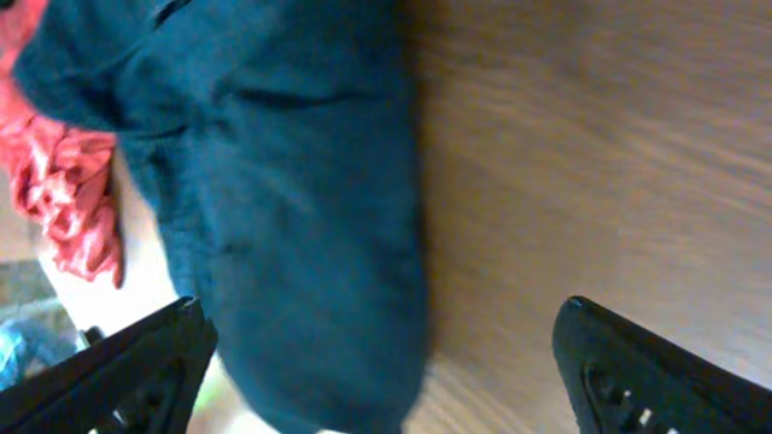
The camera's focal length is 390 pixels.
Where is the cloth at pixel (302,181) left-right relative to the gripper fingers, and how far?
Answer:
Estimate: 35mm to the left.
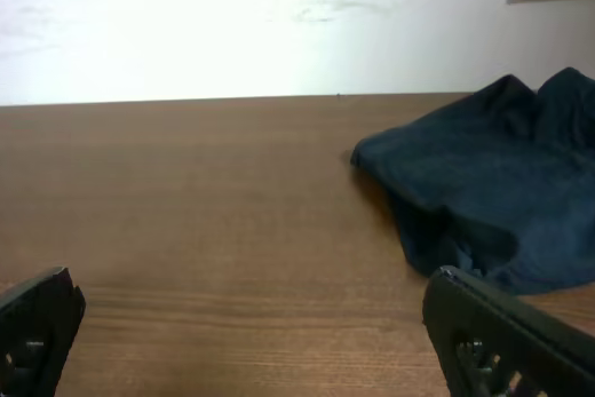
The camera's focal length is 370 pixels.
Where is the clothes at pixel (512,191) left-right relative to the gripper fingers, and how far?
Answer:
Estimate: 194mm to the right.
